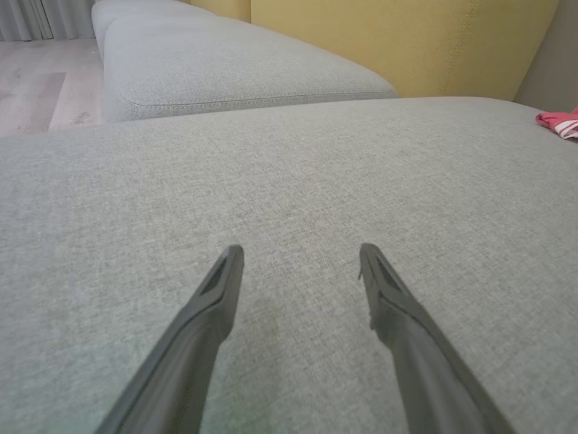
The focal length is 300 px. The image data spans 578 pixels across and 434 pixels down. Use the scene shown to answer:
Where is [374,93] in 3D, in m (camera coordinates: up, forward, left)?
(0.244, 0.584, -0.170)

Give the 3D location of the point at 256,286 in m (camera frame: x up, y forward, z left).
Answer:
(-0.027, 0.115, 0.013)

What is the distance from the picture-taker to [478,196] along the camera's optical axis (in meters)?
0.176

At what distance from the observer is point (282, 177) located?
7.02 inches

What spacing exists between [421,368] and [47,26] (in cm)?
356.8

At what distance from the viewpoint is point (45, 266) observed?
4.66 inches

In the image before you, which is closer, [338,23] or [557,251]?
[557,251]

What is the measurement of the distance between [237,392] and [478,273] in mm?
113

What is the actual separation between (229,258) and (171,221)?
0.200 ft

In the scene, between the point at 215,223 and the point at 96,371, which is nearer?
the point at 96,371

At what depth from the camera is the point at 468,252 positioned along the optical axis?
137 millimetres

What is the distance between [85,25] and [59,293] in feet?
11.242

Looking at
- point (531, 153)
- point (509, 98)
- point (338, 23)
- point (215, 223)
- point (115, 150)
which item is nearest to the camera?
point (215, 223)

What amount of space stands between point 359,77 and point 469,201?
1.630ft

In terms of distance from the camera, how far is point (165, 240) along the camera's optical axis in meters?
0.132

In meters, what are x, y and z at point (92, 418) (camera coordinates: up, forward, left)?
(-0.056, 0.078, 0.055)

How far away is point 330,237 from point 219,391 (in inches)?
3.12

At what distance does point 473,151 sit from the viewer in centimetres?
23.1

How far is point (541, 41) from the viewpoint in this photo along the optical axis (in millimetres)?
636

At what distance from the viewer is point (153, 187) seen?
0.164m

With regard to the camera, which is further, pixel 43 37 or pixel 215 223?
pixel 43 37

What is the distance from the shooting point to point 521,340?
0.104m

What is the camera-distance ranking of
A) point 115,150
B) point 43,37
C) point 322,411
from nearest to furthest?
point 322,411
point 115,150
point 43,37
